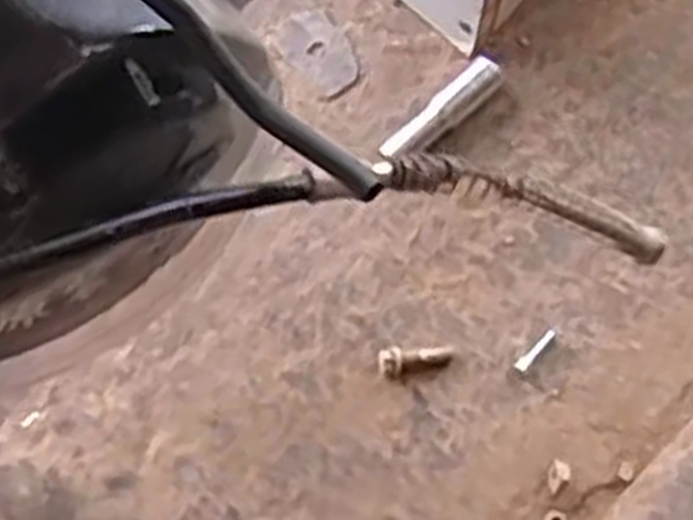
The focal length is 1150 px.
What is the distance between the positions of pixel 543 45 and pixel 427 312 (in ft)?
0.562

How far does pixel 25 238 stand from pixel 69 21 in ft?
0.188

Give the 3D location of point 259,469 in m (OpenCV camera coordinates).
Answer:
(-0.042, 0.103, 0.580)

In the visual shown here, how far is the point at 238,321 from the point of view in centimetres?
60.0

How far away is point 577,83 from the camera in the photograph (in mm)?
640

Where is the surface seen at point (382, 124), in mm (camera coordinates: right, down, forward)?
(20, -75, 634)

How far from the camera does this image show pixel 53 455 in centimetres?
58.4

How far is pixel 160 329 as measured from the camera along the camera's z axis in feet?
1.970

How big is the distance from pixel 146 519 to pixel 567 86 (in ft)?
1.050

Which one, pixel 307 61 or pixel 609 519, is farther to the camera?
pixel 307 61

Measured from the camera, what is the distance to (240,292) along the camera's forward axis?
606mm

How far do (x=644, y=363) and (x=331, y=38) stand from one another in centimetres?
24.8

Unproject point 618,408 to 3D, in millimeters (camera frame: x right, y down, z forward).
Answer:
(139, 76, 585)

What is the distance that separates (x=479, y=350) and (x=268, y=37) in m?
0.212

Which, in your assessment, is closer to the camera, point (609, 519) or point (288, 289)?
point (609, 519)

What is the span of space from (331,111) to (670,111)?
192 millimetres

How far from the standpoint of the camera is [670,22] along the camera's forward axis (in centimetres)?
64.8

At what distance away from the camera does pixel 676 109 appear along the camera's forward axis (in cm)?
63.8

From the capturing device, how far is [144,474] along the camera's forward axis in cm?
57.9

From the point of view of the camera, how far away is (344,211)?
622 millimetres
